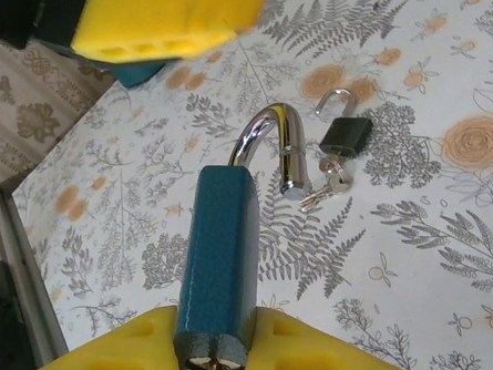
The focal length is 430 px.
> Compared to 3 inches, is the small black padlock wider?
No
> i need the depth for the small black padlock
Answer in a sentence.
It's roughly 12.3 inches from the lens.
